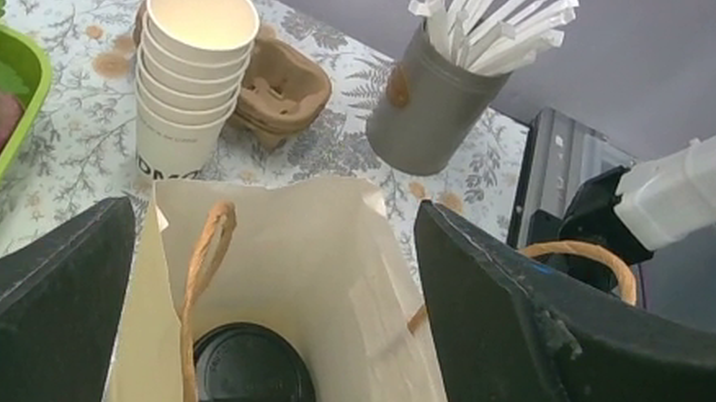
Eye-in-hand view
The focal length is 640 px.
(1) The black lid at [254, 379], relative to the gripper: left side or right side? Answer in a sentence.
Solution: The answer is left.
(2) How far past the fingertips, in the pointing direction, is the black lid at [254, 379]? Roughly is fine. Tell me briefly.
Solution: 0.05m ahead.
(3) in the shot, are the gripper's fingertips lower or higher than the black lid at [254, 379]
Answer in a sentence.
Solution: In the shot, the gripper's fingertips appear higher than the black lid at [254, 379].
